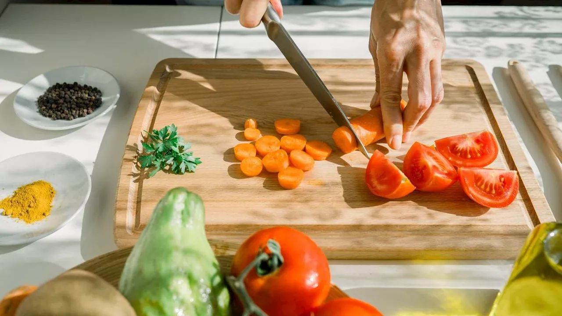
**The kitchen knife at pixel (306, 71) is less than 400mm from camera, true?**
no

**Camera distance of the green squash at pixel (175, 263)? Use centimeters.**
It's roughly 41.3cm from the lens.

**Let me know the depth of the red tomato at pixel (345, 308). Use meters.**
Maybe 0.409m.

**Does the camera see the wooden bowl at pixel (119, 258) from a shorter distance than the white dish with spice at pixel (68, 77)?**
yes

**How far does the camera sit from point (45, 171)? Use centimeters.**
Its depth is about 64.7cm.

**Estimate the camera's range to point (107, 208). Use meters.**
About 0.633m from the camera.

